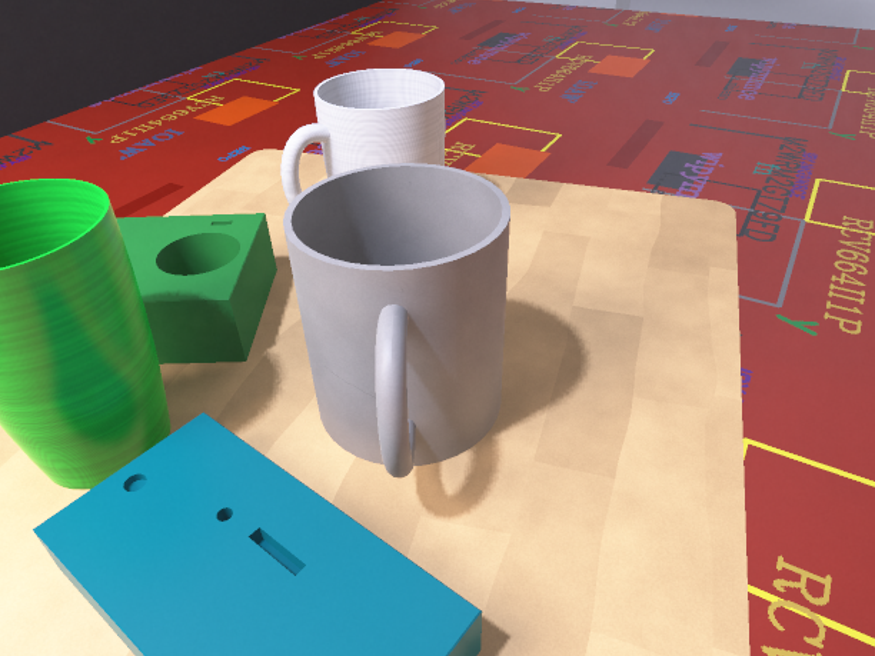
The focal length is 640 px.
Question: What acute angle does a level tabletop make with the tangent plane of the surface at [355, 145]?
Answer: 89 deg

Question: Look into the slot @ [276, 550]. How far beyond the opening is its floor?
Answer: 0.6 cm

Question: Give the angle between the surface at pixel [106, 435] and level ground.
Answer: 83 deg

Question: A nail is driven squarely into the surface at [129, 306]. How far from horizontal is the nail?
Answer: 3 deg

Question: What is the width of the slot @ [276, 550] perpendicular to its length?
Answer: 0.5 cm

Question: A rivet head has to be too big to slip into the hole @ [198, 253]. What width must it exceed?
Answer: 4.3 cm

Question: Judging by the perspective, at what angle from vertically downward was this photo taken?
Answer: 52 deg

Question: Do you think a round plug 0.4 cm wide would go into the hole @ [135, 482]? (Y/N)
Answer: Y

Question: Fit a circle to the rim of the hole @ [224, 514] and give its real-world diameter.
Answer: 0.6 cm

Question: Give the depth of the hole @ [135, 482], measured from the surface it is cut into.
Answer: 0.3 cm

